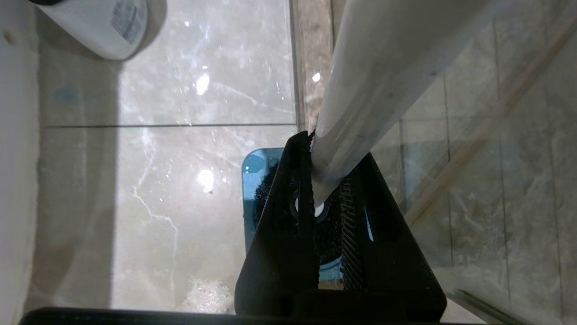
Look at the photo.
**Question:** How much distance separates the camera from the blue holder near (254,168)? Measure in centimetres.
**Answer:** ~23 cm

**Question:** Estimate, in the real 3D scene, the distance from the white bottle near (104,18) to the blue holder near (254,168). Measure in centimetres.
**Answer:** ~22 cm

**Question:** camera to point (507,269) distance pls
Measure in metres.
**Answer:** ~0.43 m

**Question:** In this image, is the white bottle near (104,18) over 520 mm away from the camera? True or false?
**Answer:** False

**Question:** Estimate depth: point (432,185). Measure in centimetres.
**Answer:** ~42 cm

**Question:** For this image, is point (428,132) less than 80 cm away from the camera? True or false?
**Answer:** True

